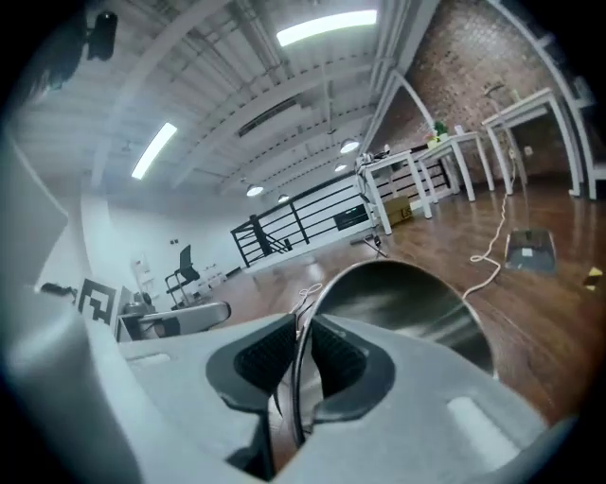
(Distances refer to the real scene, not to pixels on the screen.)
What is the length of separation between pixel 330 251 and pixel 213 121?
308.8 cm

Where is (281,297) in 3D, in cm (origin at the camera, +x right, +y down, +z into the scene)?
(-18.4, 42.8, 104.0)

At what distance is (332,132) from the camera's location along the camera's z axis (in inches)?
124.20

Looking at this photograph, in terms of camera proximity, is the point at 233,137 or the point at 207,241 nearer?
the point at 233,137

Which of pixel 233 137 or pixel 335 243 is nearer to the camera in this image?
pixel 335 243

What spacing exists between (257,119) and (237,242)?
100.60 inches

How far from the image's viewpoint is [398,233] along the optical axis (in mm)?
1262

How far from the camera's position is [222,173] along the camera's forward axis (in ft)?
11.722

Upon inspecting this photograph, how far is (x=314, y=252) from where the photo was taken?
2.082 metres

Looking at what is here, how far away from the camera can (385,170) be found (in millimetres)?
1429

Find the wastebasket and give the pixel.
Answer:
(407,313)

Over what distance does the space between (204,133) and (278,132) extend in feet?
5.833

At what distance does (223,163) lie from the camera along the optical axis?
10.391ft

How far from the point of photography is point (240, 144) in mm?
2829

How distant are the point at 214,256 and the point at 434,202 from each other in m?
4.763

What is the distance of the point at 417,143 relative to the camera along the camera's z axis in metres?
2.236

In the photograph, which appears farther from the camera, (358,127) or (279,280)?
(358,127)

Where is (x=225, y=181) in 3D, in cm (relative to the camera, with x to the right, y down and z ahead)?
(-253.7, -193.0, 397.2)
